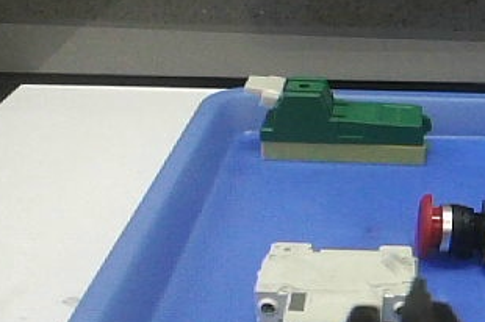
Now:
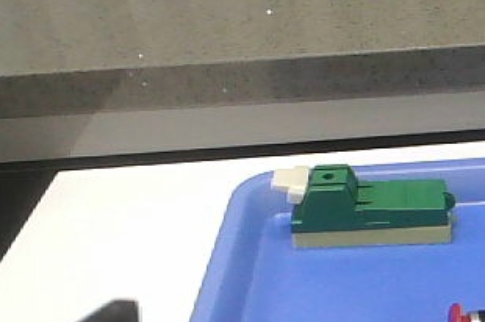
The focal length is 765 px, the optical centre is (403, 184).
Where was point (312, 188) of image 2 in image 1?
[286, 93]
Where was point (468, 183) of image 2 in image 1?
[445, 116]
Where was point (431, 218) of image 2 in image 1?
[406, 136]
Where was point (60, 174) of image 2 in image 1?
[23, 85]
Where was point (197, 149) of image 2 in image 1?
[170, 75]
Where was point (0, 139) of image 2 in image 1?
out of view
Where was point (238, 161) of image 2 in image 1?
[211, 90]
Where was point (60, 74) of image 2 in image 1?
out of view
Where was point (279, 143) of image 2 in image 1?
hidden
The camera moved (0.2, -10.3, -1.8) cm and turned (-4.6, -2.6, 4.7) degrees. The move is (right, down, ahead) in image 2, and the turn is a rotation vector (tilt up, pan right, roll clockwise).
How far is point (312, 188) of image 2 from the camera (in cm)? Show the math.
In image 1: (286, 93)
Lens distortion: small
Without the rotation = (286, 93) rotated by (4.6, 2.6, -4.7) degrees = (310, 39)
Parallax in y = 39 - 188 = -149 px
Pixels from centre = 39 - 184 = -145 px
Depth = (focal length × move down - pixels from centre × move ahead) / parallax = (765 × (-10.3) - (-145) × (-1.8)) / (-149) = (-7879.5 - 261) / (-149) = -8140.5 / (-149) = 54.6 cm
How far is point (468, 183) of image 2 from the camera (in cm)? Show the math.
In image 1: (445, 116)
Lens distortion: small
Without the rotation = (445, 116) rotated by (4.6, 2.6, -4.7) degrees = (472, 49)
Parallax in y = 49 - 183 = -134 px
Pixels from centre = 49 - 184 = -135 px
Depth = (focal length × move down - pixels from centre × move ahead) / parallax = (765 × (-10.3) - (-135) × (-1.8)) / (-134) = (-7879.5 - 243) / (-134) = -8122.5 / (-134) = 60.6 cm
